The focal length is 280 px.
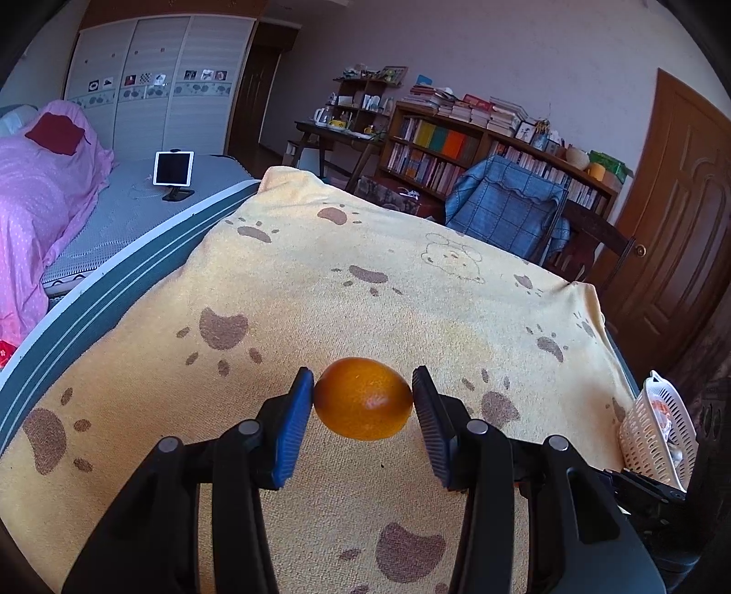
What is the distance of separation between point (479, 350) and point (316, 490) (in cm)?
19.3

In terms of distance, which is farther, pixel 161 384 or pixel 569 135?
pixel 569 135

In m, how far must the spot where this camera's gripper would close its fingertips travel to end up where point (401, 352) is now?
0.100

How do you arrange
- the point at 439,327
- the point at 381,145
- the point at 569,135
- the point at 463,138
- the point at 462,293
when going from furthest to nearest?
the point at 381,145
the point at 463,138
the point at 569,135
the point at 462,293
the point at 439,327

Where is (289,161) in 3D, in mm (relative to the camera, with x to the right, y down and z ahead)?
(-860, -1637, 2927)

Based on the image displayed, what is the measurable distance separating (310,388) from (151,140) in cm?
367.6

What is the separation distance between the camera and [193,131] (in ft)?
7.923

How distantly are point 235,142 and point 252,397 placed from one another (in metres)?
4.672

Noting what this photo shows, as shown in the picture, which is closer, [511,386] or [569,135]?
[511,386]

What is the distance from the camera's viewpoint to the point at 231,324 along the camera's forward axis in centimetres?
20.1

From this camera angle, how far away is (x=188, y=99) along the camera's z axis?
212.3 cm

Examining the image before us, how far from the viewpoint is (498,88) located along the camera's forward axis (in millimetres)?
1282

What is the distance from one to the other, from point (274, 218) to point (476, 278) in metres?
0.288

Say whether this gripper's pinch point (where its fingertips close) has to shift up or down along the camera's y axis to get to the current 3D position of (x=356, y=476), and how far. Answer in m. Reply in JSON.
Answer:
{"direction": "down", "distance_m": 0.068}

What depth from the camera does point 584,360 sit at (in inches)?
11.36

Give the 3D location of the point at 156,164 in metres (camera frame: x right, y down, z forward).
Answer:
(-0.976, -0.650, 0.947)

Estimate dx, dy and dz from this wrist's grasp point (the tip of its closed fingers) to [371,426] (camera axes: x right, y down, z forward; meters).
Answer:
(0.004, 0.018, -0.020)

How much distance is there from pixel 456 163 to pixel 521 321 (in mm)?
1556

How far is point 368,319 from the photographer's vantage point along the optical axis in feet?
0.787

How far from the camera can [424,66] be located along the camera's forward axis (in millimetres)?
1658

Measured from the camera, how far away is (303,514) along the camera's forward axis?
116mm

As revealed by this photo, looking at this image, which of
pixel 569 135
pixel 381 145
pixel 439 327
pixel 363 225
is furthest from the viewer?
pixel 381 145

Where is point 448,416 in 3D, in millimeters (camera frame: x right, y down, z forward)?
(28, 38, 84)

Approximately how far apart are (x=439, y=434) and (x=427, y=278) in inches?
10.59

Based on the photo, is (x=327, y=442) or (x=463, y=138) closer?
(x=327, y=442)

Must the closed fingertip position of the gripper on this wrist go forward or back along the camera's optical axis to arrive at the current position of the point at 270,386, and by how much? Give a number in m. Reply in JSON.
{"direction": "forward", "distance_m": 0.042}

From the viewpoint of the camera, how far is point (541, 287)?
0.425 meters
